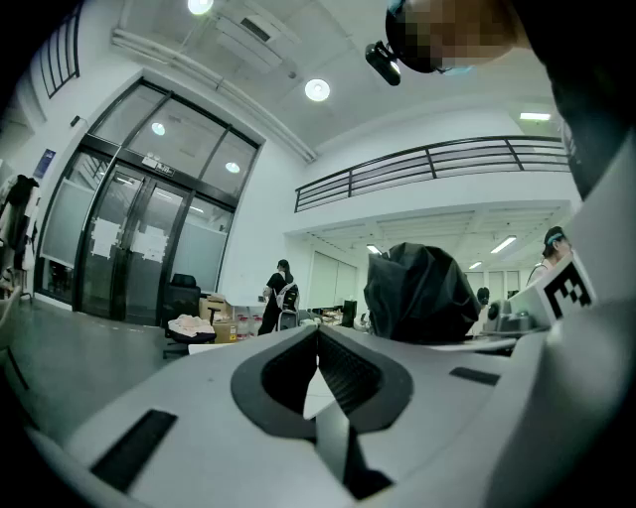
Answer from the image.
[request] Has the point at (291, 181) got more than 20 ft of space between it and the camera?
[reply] no
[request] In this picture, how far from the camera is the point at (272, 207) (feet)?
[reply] 11.0 ft
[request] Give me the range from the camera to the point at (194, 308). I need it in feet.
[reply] 5.4 ft
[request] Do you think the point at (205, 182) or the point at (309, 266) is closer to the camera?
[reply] the point at (205, 182)
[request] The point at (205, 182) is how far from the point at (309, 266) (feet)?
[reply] 10.7 ft
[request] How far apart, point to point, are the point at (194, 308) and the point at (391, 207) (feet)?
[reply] 10.5 ft
